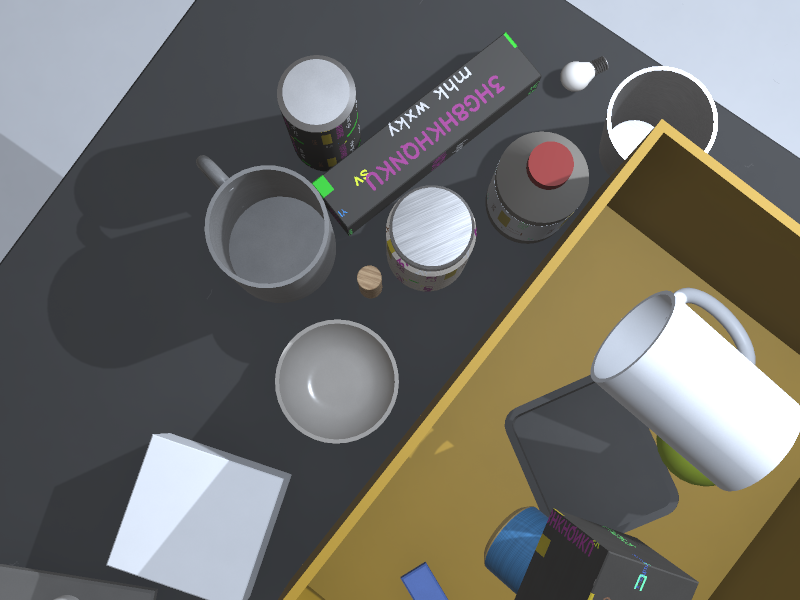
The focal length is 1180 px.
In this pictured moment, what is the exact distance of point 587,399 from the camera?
836 mm

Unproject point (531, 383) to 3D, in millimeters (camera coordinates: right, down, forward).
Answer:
(100, 64, 899)

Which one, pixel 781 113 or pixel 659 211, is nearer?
pixel 659 211

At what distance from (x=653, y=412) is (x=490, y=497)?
0.225 metres

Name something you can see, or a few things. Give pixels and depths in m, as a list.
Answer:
- mug [698, 387]: 0.685 m
- cylinder [369, 281]: 0.848 m

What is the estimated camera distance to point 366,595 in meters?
0.882

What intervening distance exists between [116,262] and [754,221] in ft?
1.558

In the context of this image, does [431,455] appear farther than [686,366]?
Yes

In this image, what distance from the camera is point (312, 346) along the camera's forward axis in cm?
89.2

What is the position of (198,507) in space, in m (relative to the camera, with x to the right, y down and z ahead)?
(-0.141, 0.145, 0.824)

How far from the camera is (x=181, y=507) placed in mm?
824

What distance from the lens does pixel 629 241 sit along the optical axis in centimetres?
91.0

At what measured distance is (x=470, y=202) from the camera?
915mm

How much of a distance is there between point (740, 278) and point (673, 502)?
0.550ft

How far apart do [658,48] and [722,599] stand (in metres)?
0.978

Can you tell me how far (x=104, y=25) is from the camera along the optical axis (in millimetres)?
1641

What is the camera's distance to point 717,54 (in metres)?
1.642

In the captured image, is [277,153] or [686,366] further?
[277,153]
